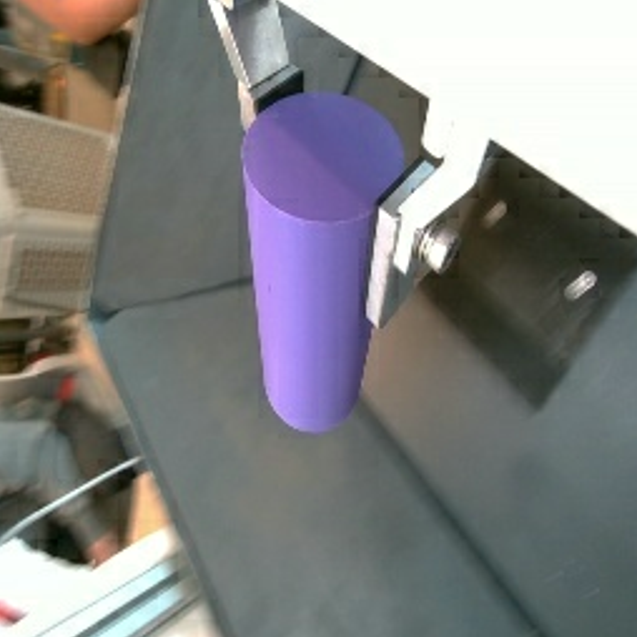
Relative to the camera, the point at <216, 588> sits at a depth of 14.3in.
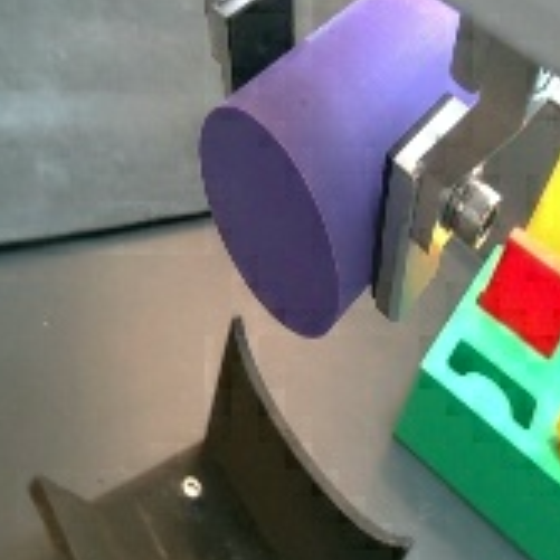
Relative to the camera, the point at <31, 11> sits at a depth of 15.5in.
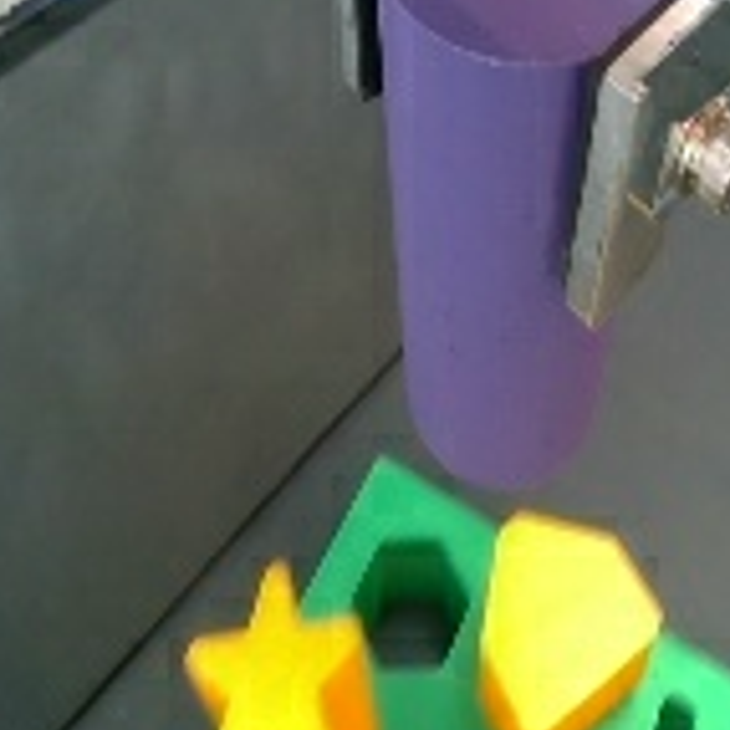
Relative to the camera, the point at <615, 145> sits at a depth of 4.5in.
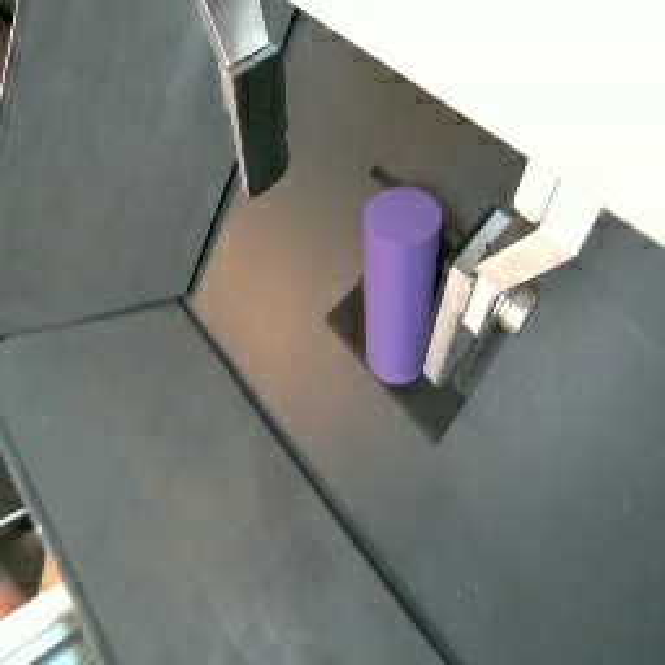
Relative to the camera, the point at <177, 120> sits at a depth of 15.8in.
